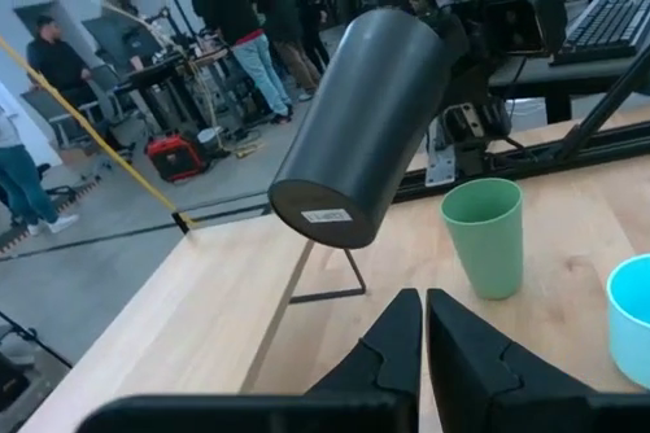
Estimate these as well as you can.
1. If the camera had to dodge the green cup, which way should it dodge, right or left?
Left
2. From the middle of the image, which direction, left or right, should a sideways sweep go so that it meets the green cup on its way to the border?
Right
